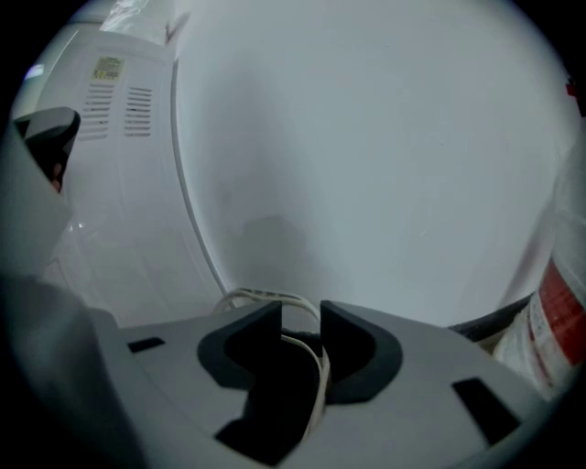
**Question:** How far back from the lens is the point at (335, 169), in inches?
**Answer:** ~5.1 in

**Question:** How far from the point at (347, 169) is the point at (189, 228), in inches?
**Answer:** ~10.9 in

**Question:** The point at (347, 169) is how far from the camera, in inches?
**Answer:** ~4.9 in

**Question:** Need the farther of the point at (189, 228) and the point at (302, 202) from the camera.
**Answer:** the point at (189, 228)

